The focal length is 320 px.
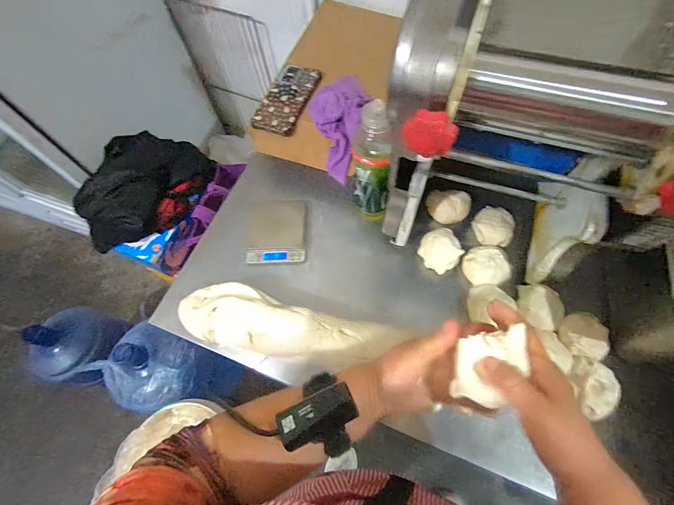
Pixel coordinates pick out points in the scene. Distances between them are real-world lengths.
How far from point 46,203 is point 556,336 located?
5.925ft

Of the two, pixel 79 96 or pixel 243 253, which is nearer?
pixel 243 253

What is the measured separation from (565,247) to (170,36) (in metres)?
1.194

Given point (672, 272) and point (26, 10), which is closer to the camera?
point (672, 272)

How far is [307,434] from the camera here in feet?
0.909

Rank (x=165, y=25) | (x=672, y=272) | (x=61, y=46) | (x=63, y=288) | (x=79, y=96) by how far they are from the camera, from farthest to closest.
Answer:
(x=63, y=288)
(x=165, y=25)
(x=79, y=96)
(x=61, y=46)
(x=672, y=272)

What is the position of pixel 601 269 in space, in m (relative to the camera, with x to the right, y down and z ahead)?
(0.412, 0.026, 0.504)

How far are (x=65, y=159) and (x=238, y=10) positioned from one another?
2.065ft

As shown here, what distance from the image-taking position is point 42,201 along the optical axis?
1.341 m

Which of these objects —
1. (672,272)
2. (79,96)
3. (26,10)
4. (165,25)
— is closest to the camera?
(672,272)

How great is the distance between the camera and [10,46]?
0.698m

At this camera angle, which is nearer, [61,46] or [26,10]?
[26,10]

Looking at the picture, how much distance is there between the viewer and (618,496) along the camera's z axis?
234 mm

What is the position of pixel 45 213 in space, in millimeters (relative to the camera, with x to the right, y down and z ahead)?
(-1208, -161, 1342)

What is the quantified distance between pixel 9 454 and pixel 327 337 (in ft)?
4.351

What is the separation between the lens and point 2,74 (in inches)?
27.76

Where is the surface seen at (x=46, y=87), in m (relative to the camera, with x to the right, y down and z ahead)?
(-0.712, -0.406, 0.793)

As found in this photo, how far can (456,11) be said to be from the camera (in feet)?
0.891

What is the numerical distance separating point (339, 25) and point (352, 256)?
1.824 feet

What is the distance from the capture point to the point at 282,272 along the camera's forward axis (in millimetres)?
570

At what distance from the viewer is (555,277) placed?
18.92 inches

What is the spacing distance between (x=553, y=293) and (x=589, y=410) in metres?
0.158

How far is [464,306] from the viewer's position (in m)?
0.524
